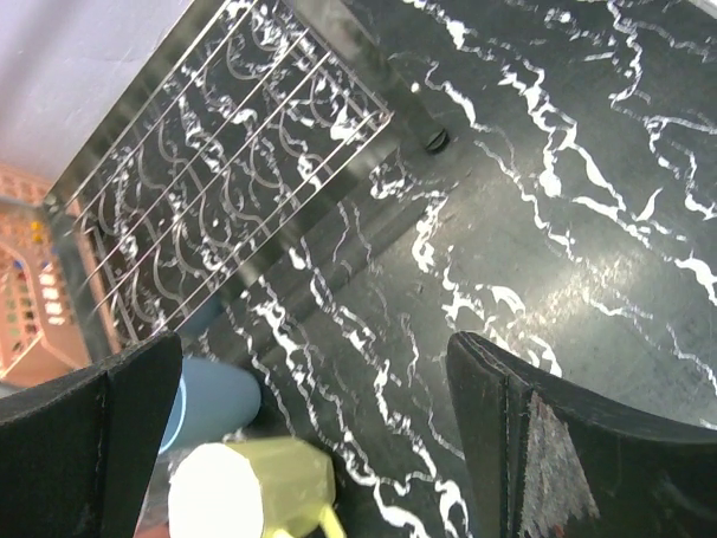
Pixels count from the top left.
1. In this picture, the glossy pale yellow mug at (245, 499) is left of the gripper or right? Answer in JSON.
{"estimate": "left"}
